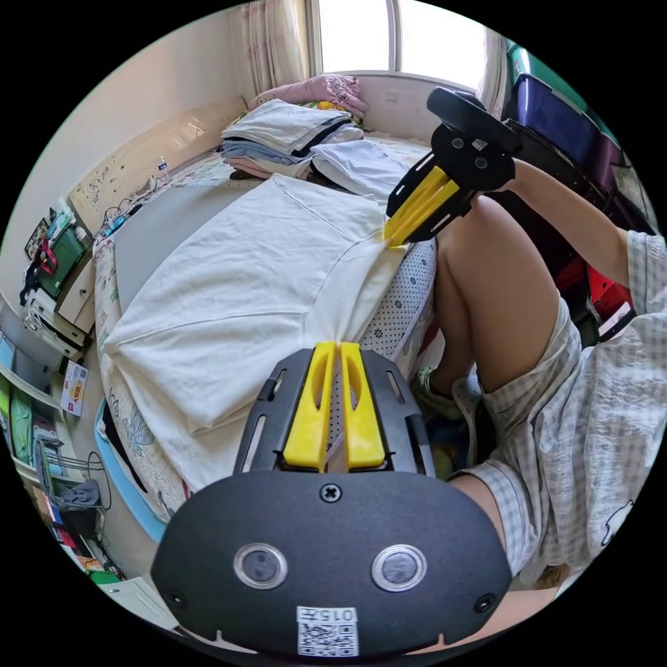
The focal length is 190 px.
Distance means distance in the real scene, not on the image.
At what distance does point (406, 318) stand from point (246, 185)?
55.3 cm

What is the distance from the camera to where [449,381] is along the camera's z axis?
40.7 cm

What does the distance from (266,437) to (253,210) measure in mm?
375

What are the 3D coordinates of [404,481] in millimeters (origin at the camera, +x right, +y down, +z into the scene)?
(21, 42, 47)

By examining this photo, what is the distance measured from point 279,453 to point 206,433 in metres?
0.14

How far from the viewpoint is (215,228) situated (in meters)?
0.27

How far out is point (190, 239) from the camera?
0.828 feet

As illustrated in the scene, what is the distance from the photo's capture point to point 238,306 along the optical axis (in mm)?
198

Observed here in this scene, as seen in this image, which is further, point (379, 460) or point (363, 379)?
point (363, 379)

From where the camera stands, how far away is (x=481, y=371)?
0.912 ft

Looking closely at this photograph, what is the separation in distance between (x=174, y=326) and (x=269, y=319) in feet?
0.45

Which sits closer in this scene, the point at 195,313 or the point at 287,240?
the point at 195,313

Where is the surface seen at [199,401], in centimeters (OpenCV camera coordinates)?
(-13.0, 5.9, 15.3)

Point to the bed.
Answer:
(128, 406)

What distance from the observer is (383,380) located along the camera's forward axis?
3.58 inches

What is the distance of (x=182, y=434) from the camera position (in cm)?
14.4

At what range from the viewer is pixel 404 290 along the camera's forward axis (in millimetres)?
229

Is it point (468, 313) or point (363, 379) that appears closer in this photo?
point (363, 379)
